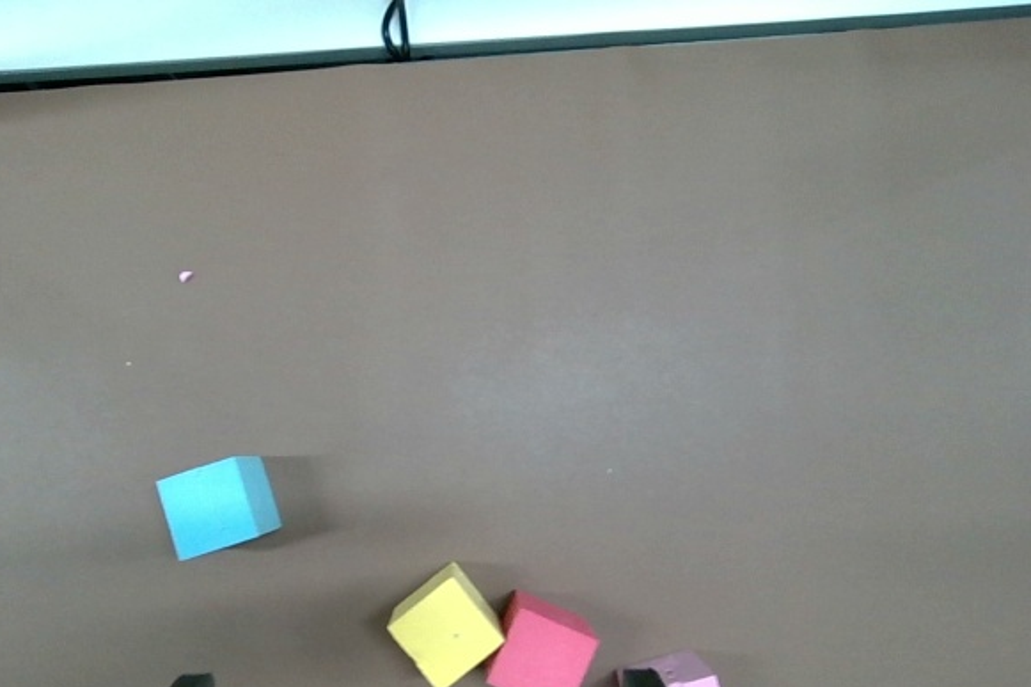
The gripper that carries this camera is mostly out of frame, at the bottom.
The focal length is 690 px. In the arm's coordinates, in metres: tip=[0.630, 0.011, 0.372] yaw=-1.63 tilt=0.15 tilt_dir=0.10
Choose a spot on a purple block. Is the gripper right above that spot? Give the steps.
Purple block: at (689, 679)
Going straight down, the gripper lands at: (462, 522)
Error right in the picture ~ 0.160 m
Error up in the picture ~ -0.107 m
Picture right, in the arm's axes = (cos(yaw), sin(yaw)) = (cos(-1.63), sin(-1.63)) = (-0.059, -0.998)
Picture up, in the arm's axes = (-sin(yaw), cos(yaw)) = (0.998, -0.059)
Move = error right * picture right + error up * picture up = 0.160 * (-0.059, -0.998) + (-0.107) * (0.998, -0.059) = (-0.116, -0.153) m
New position = tip + move = (0.630, 0.011) + (-0.116, -0.153) = (0.514, -0.142) m
Distance to move = sqrt((-0.116)**2 + (-0.153)**2) = 0.192 m
Lined up (within 0.02 m)? 0.192 >= 0.02, so no
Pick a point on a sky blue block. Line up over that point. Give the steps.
Sky blue block: at (220, 505)
Going straight down, the gripper lands at: (462, 522)
Error right in the picture ~ -0.167 m
Error up in the picture ~ 0.021 m
Picture right, in the arm's axes = (cos(yaw), sin(yaw)) = (cos(-1.63), sin(-1.63)) = (-0.059, -0.998)
Picture up, in the arm's axes = (-sin(yaw), cos(yaw)) = (0.998, -0.059)
Move = error right * picture right + error up * picture up = -0.167 * (-0.059, -0.998) + 0.021 * (0.998, -0.059) = (0.031, 0.165) m
New position = tip + move = (0.630, 0.011) + (0.031, 0.165) = (0.661, 0.176) m
Distance to move = sqrt(0.031**2 + 0.165**2) = 0.168 m
Lined up to begin with (within 0.02 m)? 0.168 >= 0.02, so no
